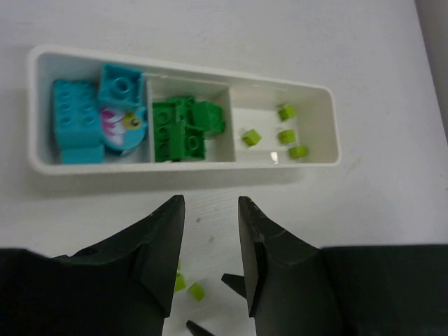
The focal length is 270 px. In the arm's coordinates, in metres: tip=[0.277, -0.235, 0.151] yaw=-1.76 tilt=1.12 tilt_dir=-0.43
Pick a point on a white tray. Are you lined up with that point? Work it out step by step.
White tray: at (249, 98)
Spot straight below the gripper: (157, 210)
Error right in the image ≈ 0.101 m
Error up in the image ≈ 0.132 m
Image right, in the arm's axes = (cos(yaw), sin(yaw)) = (cos(-1.76), sin(-1.76)) = (-0.188, -0.982)
Image up, in the arm's axes = (-sin(yaw), cos(yaw)) = (0.982, -0.188)
Move = error right × image right + error up × image up = 0.101 × (-0.188, -0.982) + 0.132 × (0.982, -0.188) = (0.111, -0.124) m
Goal = tip + move = (0.277, -0.235) + (0.111, -0.124) = (0.388, -0.359) m
Distance to move = √(0.111² + (-0.124)²) = 0.166 m
Lined up (within 0.02 m)? 0.166 ≥ 0.02, so no
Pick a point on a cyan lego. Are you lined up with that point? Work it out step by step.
Cyan lego: at (120, 92)
Spot straight below the gripper: (157, 210)
Error right in the image ≈ -0.045 m
Error up in the image ≈ 0.093 m
Image right, in the arm's axes = (cos(yaw), sin(yaw)) = (cos(-1.76), sin(-1.76)) = (-0.188, -0.982)
Image up, in the arm's axes = (-sin(yaw), cos(yaw)) = (0.982, -0.188)
Move = error right × image right + error up × image up = -0.045 × (-0.188, -0.982) + 0.093 × (0.982, -0.188) = (0.100, 0.027) m
Goal = tip + move = (0.277, -0.235) + (0.100, 0.027) = (0.377, -0.208) m
Distance to move = √(0.100² + 0.027²) = 0.104 m
Lined up (within 0.02 m)? 0.104 ≥ 0.02, so no
